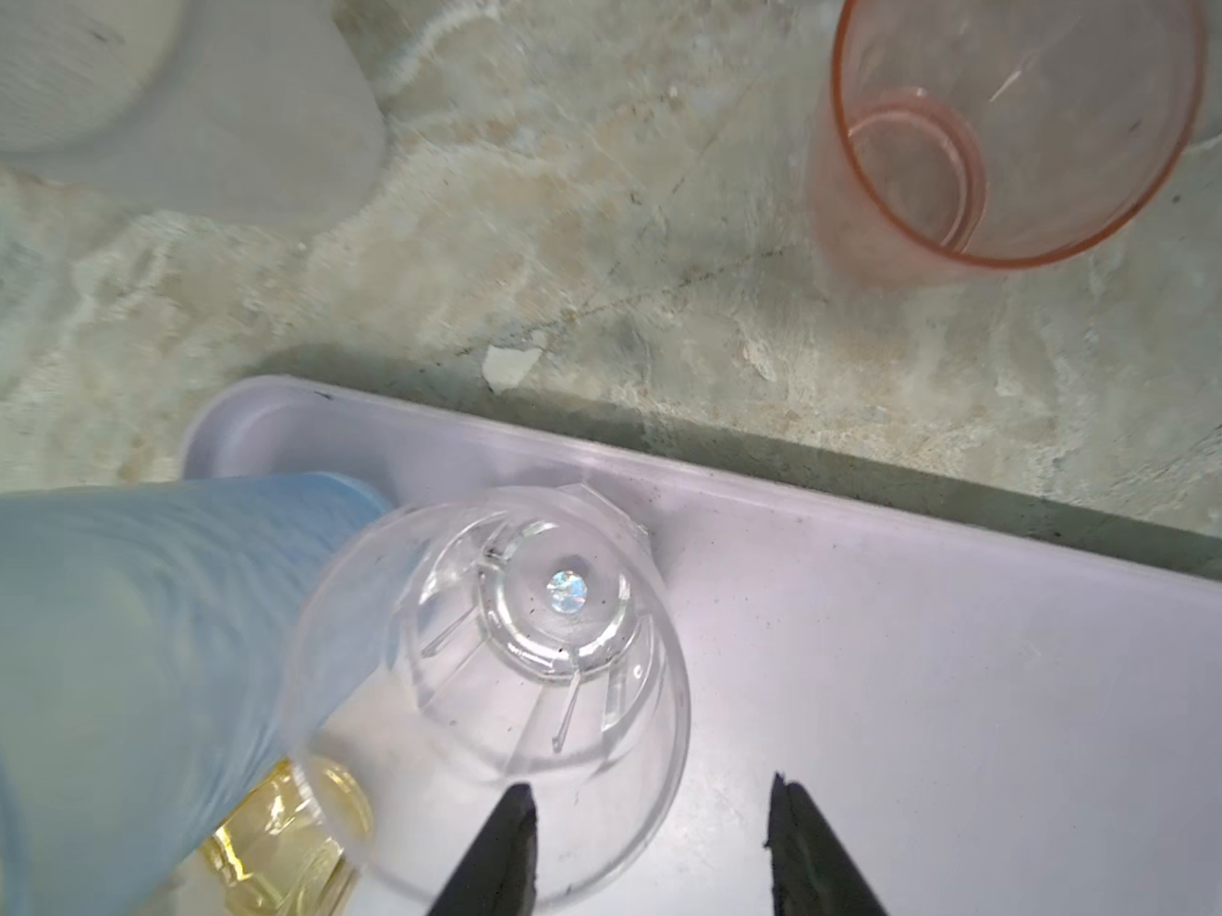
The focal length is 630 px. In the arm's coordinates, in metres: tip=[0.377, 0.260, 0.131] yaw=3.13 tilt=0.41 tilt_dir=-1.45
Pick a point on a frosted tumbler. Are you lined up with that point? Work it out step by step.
Frosted tumbler: at (12, 665)
Spot straight below the gripper: (661, 596)
Offset right in the picture ≈ -0.082 m
Offset up in the picture ≈ 0.026 m, ignoring height (the point only appears below the landing spot because of the viewpoint)
Picture right, in the arm's axes = (cos(yaw), sin(yaw)) = (cos(3.13), sin(3.13)) = (-1.000, 0.012)
Picture up, in the arm's axes = (-sin(yaw), cos(yaw)) = (-0.012, -1.000)
Move = offset right × picture right + offset up × picture up = -0.082 × (-1.000, 0.012) + 0.026 × (-0.012, -1.000) = (0.082, -0.027) m
Goal = tip + move = (0.377, 0.260) + (0.082, -0.027) = (0.459, 0.233) m
Length of the move = √(0.082² + (-0.027)²) = 0.086 m
Lined up (within 0.02 m)? 0.086 ≥ 0.02, so no
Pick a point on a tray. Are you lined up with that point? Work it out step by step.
Tray: at (1047, 722)
Spot straight below the gripper: (661, 596)
Offset right in the picture ≈ 0.129 m
Offset up in the picture ≈ -0.040 m
Picture right, in the arm's axes = (cos(yaw), sin(yaw)) = (cos(3.13), sin(3.13)) = (-1.000, 0.012)
Picture up, in the arm's axes = (-sin(yaw), cos(yaw)) = (-0.012, -1.000)
Move = offset right × picture right + offset up × picture up = 0.129 × (-1.000, 0.012) + (-0.040) × (-0.012, -1.000) = (-0.129, 0.042) m
Goal = tip + move = (0.377, 0.260) + (-0.129, 0.042) = (0.248, 0.302) m
Length of the move = √((-0.129)² + 0.042²) = 0.136 m
Lined up (within 0.02 m)? 0.136 ≥ 0.02, so no
